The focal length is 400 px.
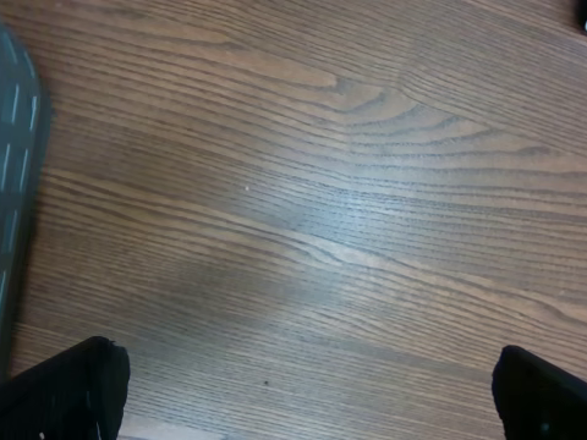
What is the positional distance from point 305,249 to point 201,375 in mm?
122

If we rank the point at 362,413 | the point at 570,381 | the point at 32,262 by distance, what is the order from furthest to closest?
the point at 362,413 → the point at 32,262 → the point at 570,381

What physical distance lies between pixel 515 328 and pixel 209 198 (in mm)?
269

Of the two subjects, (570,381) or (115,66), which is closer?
(570,381)

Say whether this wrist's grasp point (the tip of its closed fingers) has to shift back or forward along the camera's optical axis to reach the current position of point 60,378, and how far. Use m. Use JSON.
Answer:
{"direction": "back", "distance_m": 0.019}

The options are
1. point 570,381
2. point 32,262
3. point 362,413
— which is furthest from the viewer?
point 362,413

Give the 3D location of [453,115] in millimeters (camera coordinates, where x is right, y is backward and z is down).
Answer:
(127, -312, -83)

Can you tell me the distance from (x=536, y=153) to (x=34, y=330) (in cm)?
40.8

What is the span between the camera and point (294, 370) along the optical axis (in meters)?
0.304

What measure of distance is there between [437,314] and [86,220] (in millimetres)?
275

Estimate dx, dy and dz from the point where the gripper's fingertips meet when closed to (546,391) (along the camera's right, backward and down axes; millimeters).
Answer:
(47, 21, -1)

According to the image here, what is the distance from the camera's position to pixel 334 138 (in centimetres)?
30.3

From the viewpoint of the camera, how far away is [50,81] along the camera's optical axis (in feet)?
0.926

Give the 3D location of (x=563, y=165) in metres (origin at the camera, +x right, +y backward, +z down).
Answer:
(0.226, -0.323, -0.046)

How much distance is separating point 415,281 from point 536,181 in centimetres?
13.2

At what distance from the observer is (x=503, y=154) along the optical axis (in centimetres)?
31.7

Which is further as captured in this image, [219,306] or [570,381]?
[219,306]

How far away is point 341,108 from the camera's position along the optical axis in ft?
0.993

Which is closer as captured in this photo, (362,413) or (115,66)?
(115,66)

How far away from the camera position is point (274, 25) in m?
0.296

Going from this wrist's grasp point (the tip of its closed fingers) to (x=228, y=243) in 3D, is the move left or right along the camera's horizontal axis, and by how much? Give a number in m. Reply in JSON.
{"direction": "left", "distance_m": 0.050}

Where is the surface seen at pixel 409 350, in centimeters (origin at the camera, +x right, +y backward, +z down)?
(9.2, -31.3, 10.4)

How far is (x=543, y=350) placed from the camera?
0.325 m

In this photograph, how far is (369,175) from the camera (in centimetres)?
30.6

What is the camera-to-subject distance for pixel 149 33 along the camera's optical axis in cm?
28.7

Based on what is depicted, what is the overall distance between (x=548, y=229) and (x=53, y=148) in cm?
38.8

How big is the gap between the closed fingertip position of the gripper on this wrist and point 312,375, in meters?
0.228
